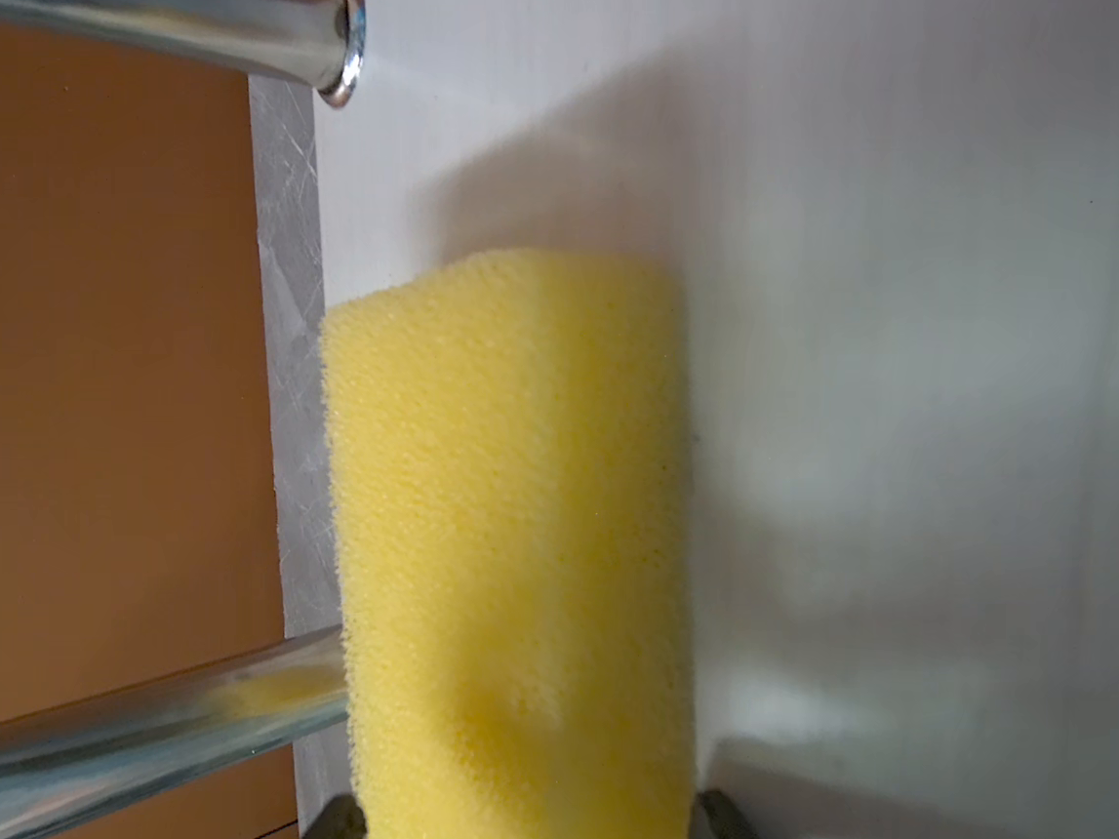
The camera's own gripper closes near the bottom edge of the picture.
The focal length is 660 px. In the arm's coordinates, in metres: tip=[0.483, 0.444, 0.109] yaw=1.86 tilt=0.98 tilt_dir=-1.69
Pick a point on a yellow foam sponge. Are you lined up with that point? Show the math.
Yellow foam sponge: at (505, 376)
Spot straight below the gripper: (519, 828)
Error right in the image ≈ -0.001 m
Error up in the image ≈ 0.061 m
Image right, in the arm's axes = (cos(yaw), sin(yaw)) = (cos(1.86), sin(1.86)) = (-0.285, 0.958)
Image up, in the arm's axes = (-sin(yaw), cos(yaw)) = (-0.958, -0.285)
Move = error right × image right + error up × image up = -0.001 × (-0.285, 0.958) + 0.061 × (-0.958, -0.285) = (-0.058, -0.018) m
Goal = tip + move = (0.483, 0.444) + (-0.058, -0.018) = (0.425, 0.426) m
Length of the move = √((-0.058)² + (-0.018)²) = 0.061 m
Lined up (within 0.02 m)? 0.061 ≥ 0.02, so no
